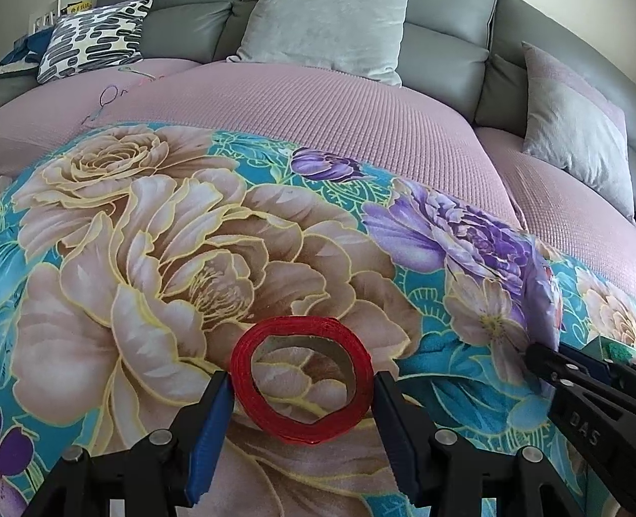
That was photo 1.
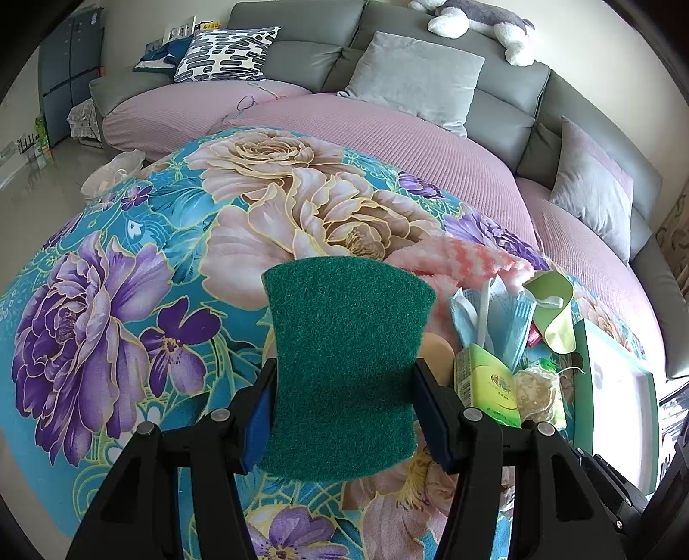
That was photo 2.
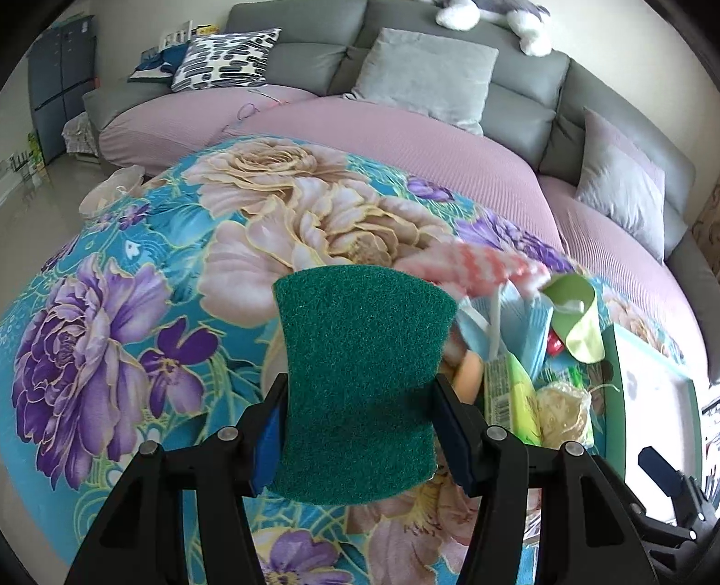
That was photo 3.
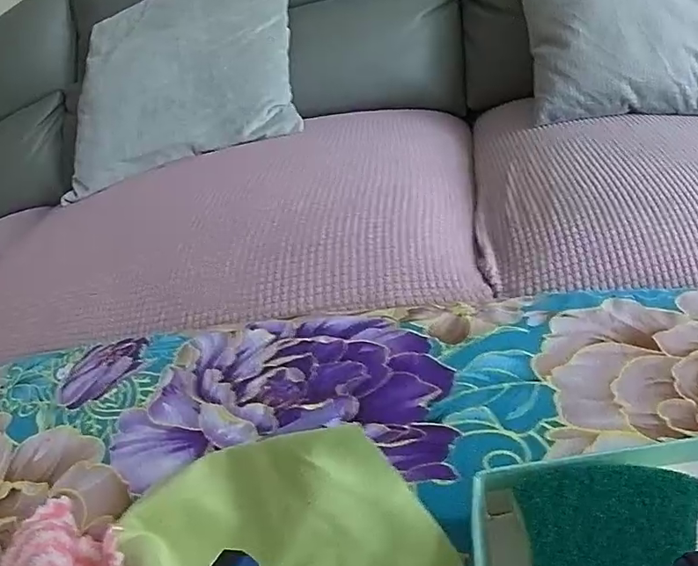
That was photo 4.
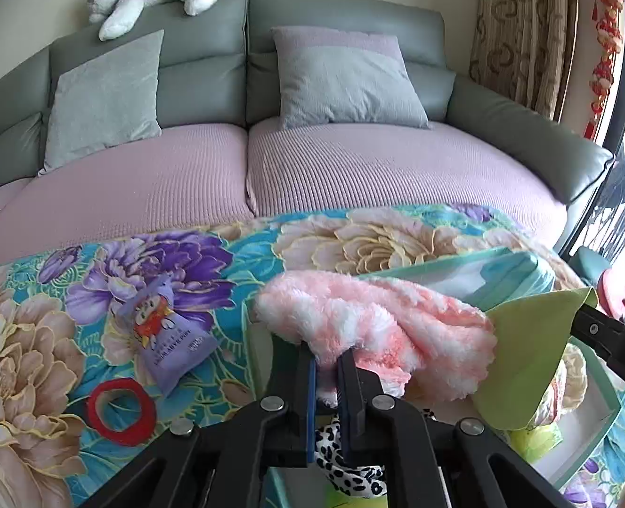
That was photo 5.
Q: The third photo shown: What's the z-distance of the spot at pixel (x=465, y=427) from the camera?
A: around 7.7 cm
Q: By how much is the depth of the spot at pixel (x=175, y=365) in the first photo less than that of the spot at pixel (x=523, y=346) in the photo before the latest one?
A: 14.7 cm
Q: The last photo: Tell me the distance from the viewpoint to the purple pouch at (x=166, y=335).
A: around 19.8 cm
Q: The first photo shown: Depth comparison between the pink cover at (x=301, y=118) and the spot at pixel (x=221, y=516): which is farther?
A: the pink cover at (x=301, y=118)
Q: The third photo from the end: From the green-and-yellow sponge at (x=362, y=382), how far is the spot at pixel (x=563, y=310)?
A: around 17.0 cm
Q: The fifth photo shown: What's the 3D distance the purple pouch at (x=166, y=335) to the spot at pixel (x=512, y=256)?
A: around 28.8 cm
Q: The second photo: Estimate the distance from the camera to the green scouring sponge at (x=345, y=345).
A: around 9.9 cm
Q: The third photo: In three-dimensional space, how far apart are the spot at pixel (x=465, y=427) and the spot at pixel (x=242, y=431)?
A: around 7.0 cm
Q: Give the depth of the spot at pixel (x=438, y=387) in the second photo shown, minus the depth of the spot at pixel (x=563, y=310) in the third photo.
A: -7.9 cm
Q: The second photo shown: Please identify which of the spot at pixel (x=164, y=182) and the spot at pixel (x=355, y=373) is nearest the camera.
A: the spot at pixel (x=355, y=373)
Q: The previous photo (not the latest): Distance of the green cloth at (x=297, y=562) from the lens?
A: around 18.9 cm
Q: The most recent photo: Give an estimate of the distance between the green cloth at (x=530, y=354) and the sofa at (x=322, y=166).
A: around 42.6 cm
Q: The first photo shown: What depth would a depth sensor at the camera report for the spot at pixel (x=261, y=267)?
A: around 19.5 cm
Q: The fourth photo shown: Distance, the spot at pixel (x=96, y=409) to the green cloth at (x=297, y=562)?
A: around 21.0 cm
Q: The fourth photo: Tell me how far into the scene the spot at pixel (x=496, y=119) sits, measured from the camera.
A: around 76.9 cm
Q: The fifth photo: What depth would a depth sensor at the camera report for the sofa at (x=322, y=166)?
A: around 48.0 cm
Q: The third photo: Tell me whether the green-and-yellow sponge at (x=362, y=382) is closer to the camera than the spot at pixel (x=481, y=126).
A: yes
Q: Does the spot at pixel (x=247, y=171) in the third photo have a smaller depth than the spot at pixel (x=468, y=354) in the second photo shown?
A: no
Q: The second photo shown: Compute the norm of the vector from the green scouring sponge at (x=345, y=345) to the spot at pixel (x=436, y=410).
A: around 4.2 cm
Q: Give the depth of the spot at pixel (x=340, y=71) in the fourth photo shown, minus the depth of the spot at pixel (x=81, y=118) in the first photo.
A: 38.5 cm
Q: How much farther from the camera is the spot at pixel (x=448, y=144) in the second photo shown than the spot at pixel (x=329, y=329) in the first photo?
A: 39.4 cm
